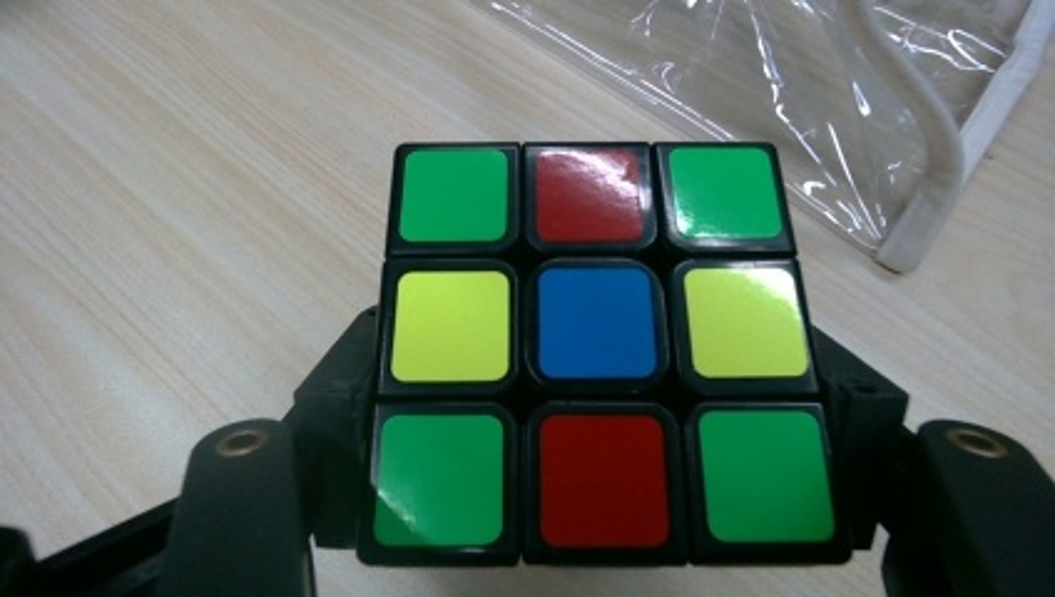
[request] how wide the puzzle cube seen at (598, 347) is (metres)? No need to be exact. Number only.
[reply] 0.05
